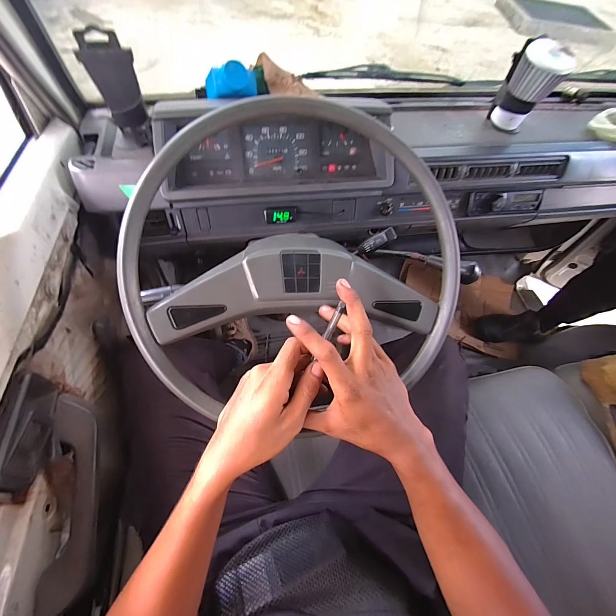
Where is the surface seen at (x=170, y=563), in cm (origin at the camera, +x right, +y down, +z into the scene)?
(-12.7, 23.5, 27.9)

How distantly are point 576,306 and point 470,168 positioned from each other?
73.4 cm

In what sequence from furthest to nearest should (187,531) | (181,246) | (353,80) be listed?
(181,246)
(353,80)
(187,531)

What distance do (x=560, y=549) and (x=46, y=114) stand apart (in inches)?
43.63

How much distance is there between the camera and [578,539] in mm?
509

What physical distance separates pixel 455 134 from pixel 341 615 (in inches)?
30.29

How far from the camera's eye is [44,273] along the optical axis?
410 millimetres

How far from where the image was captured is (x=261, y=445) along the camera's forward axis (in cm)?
28.9

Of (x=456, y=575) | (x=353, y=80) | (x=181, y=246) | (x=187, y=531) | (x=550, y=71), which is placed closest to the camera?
(x=187, y=531)

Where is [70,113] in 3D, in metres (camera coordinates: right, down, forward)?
(-0.406, -0.333, 0.512)

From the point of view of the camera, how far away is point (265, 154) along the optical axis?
550 millimetres

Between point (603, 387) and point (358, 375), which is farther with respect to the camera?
point (603, 387)

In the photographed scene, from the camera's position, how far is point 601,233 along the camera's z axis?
1.11 metres

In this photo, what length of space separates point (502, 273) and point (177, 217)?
4.377 ft

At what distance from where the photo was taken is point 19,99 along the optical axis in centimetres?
43.0

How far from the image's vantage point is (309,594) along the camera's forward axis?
337mm

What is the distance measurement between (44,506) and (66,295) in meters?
0.28

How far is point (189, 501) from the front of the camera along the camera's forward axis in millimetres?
284

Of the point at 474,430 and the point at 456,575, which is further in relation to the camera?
the point at 474,430

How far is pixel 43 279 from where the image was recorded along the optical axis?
40.7 cm

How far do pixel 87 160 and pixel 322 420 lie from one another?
1.697 ft

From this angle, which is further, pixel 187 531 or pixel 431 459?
pixel 431 459

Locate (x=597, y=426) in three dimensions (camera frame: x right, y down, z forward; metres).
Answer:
(0.602, 0.247, 0.625)
